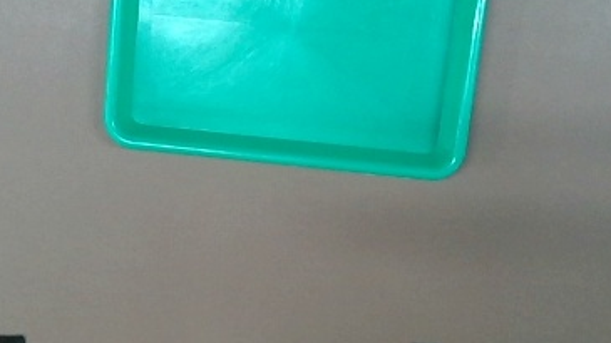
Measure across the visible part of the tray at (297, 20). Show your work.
Real span ≈ 33.6 cm
Opposite edges: (112, 8), (480, 40)
Span in pixels = sqrt((480 - 112)^2 + (40 - 8)^2) = 369 px
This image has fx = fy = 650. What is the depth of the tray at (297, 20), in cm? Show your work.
Distance from the camera = focal length * real span / span in pixels = 650 * 33.6 / 369 = 59.2 cm
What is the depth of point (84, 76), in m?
0.628
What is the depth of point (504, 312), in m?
0.644
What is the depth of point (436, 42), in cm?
60.7
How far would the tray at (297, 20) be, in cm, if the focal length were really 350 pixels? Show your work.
Distance from the camera = focal length * real span / span in pixels = 350 * 33.6 / 369 = 31.9 cm
